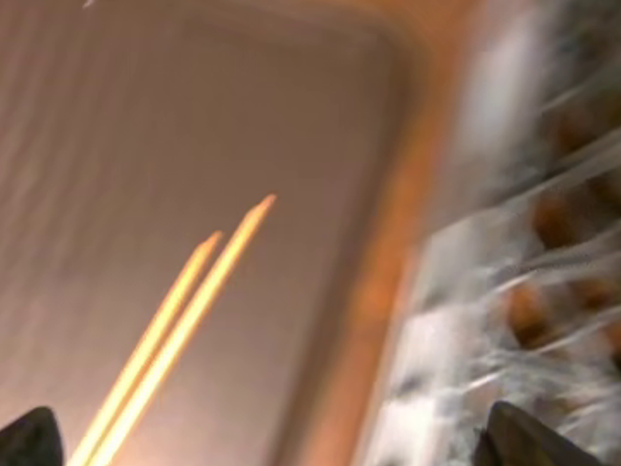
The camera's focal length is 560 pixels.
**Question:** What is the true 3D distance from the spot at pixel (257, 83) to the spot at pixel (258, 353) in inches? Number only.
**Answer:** 6.1

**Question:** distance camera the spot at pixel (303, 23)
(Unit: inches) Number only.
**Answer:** 13.1

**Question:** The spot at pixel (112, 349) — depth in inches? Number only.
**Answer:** 12.0

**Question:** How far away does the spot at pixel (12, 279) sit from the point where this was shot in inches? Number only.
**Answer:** 12.1

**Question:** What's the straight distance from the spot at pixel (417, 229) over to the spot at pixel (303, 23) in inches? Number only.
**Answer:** 5.4

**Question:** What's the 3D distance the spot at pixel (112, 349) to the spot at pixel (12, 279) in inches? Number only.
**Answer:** 2.8

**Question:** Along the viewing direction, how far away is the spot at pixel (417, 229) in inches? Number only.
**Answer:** 12.6

